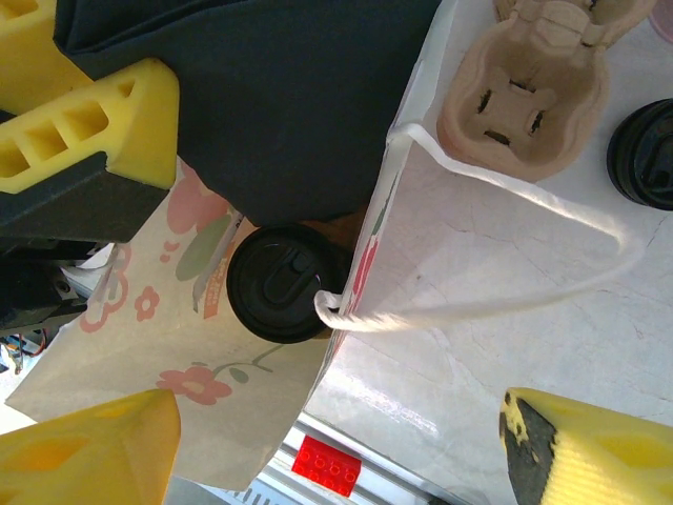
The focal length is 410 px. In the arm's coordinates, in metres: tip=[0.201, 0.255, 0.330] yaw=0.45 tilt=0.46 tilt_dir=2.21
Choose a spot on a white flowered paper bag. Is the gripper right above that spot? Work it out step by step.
White flowered paper bag: at (189, 379)
Going straight down, the gripper lands at: (366, 287)
Error right in the picture ≈ -0.081 m
Error up in the picture ≈ -0.026 m
Picture right, in the arm's axes = (cos(yaw), sin(yaw)) = (cos(0.45), sin(0.45)) = (0.900, 0.435)
Picture up, in the arm's axes = (-sin(yaw), cos(yaw)) = (-0.435, 0.900)
Move = error right × picture right + error up × picture up = -0.081 × (0.900, 0.435) + (-0.026) × (-0.435, 0.900) = (-0.062, -0.059) m
Goal = tip + move = (0.201, 0.255) + (-0.062, -0.059) = (0.139, 0.196) m
Length of the move = √((-0.062)² + (-0.059)²) = 0.086 m
Lined up (within 0.02 m)? 0.086 ≥ 0.02, so no
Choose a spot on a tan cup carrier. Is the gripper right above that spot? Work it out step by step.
Tan cup carrier: at (526, 84)
Going straight down, the gripper lands at: (366, 287)
Error right in the picture ≈ 0.135 m
Error up in the picture ≈ 0.171 m
Picture right, in the arm's axes = (cos(yaw), sin(yaw)) = (cos(0.45), sin(0.45)) = (0.900, 0.435)
Picture up, in the arm's axes = (-sin(yaw), cos(yaw)) = (-0.435, 0.900)
Move = error right × picture right + error up × picture up = 0.135 × (0.900, 0.435) + 0.171 × (-0.435, 0.900) = (0.047, 0.213) m
Goal = tip + move = (0.201, 0.255) + (0.047, 0.213) = (0.248, 0.468) m
Length of the move = √(0.047² + 0.213²) = 0.218 m
Lined up (within 0.02 m)? 0.218 ≥ 0.02, so no
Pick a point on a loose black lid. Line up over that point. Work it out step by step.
Loose black lid: at (647, 154)
Going straight down, the gripper lands at: (366, 287)
Error right in the picture ≈ 0.239 m
Error up in the picture ≈ 0.115 m
Picture right, in the arm's axes = (cos(yaw), sin(yaw)) = (cos(0.45), sin(0.45)) = (0.900, 0.435)
Picture up, in the arm's axes = (-sin(yaw), cos(yaw)) = (-0.435, 0.900)
Move = error right × picture right + error up × picture up = 0.239 × (0.900, 0.435) + 0.115 × (-0.435, 0.900) = (0.165, 0.207) m
Goal = tip + move = (0.201, 0.255) + (0.165, 0.207) = (0.366, 0.462) m
Length of the move = √(0.165² + 0.207²) = 0.265 m
Lined up before the move (within 0.02 m)? 0.265 ≥ 0.02, so no
